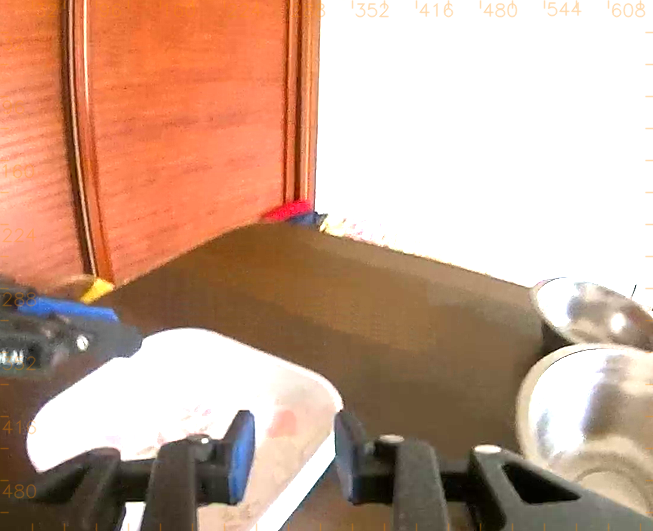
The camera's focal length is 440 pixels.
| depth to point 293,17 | 1.1 m |
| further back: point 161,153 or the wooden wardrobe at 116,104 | point 161,153 |
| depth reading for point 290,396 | 0.3 m |
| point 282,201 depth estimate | 1.3 m |
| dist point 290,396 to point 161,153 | 0.8 m |
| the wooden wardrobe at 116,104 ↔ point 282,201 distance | 0.6 m |
